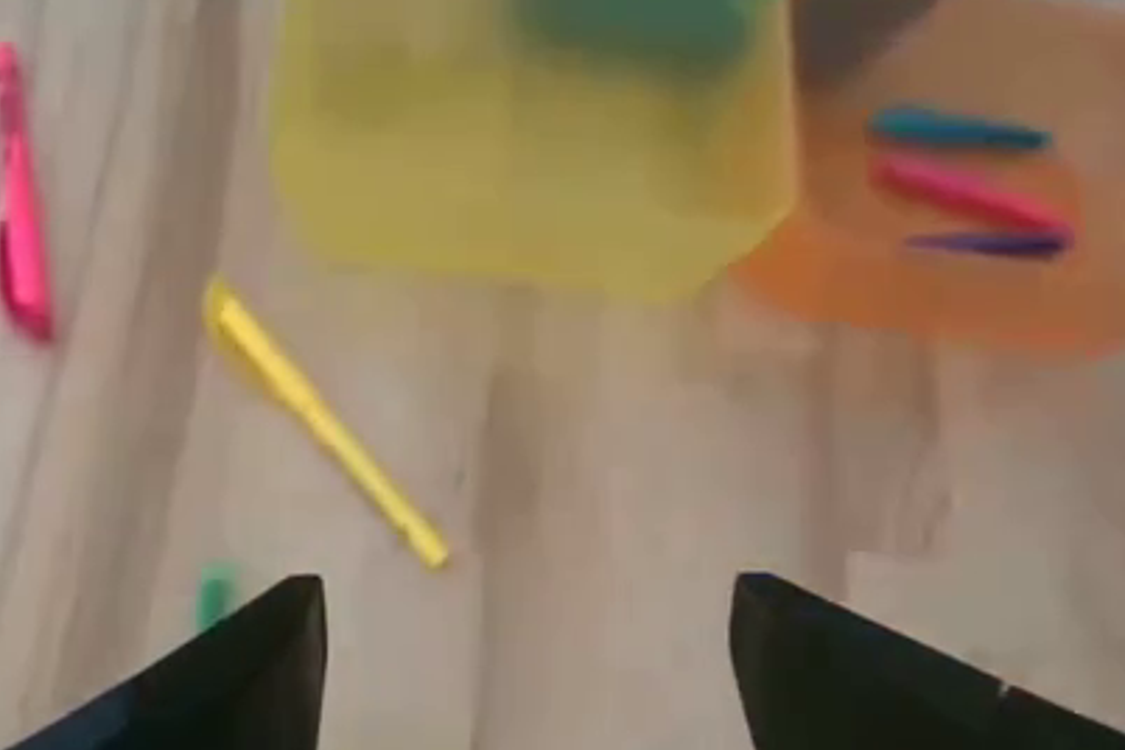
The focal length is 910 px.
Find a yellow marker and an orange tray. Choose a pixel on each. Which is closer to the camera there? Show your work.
Yellow marker: pixel (233, 326), depth: about 33.6 cm
Orange tray: pixel (1104, 76), depth: about 38.6 cm
Comparison: 33.6 < 38.6
Answer: yellow marker
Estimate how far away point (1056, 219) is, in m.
0.401
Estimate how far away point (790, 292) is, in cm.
36.3
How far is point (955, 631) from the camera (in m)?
0.341
